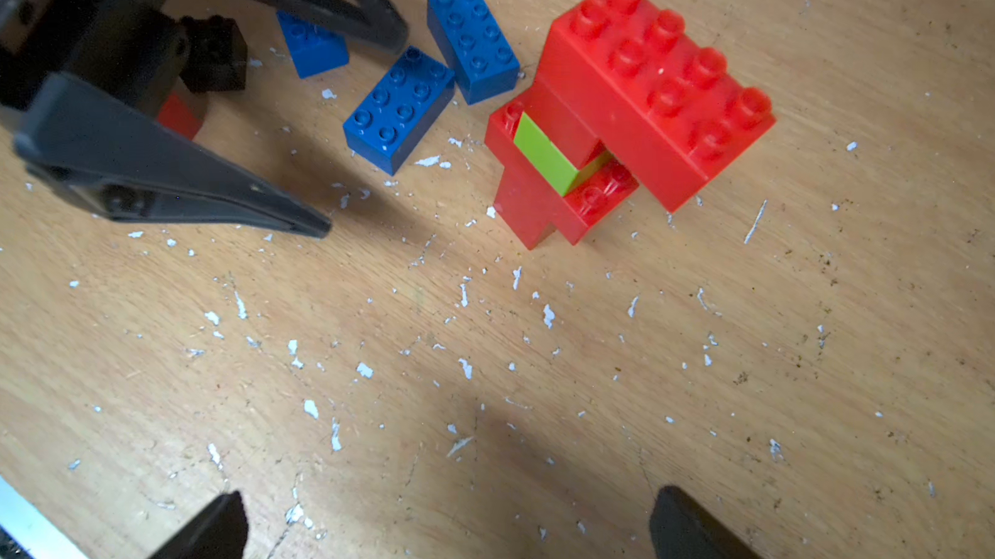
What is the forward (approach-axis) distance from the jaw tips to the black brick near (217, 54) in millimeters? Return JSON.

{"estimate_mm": 193}

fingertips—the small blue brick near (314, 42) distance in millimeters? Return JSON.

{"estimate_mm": 236}

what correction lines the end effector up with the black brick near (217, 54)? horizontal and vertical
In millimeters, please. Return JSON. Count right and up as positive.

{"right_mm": -123, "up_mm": 85}

